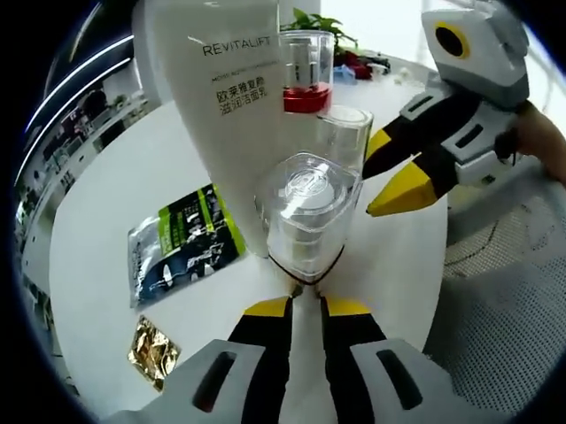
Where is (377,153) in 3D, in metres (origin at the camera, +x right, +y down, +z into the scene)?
(0.070, -0.044, 0.123)

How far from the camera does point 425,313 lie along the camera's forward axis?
114mm

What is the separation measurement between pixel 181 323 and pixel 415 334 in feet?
0.69

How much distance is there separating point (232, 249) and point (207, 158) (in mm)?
126

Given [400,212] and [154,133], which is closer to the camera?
[400,212]

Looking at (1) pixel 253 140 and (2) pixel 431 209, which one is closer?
(1) pixel 253 140

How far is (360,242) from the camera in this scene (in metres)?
0.17

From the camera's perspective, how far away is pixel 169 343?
120 millimetres

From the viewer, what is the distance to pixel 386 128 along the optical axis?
0.12 metres

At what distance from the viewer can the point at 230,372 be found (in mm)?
45

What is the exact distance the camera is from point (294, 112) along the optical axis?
3.61 inches

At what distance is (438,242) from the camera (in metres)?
0.15

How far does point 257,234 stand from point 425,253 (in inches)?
6.68

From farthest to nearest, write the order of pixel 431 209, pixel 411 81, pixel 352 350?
pixel 411 81, pixel 431 209, pixel 352 350

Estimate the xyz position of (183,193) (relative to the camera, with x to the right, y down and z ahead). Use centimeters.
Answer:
(-14.0, -2.7, 23.8)

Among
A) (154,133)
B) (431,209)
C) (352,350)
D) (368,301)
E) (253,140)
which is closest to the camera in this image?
(352,350)

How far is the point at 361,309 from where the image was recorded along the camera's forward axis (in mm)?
79

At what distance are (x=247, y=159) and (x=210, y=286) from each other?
133 mm

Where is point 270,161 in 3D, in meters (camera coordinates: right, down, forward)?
(-0.006, -0.024, 0.086)

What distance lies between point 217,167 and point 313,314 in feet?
0.42

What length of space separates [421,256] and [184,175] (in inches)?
13.15

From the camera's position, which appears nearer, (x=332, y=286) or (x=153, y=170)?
(x=332, y=286)

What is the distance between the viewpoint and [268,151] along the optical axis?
3.24 inches
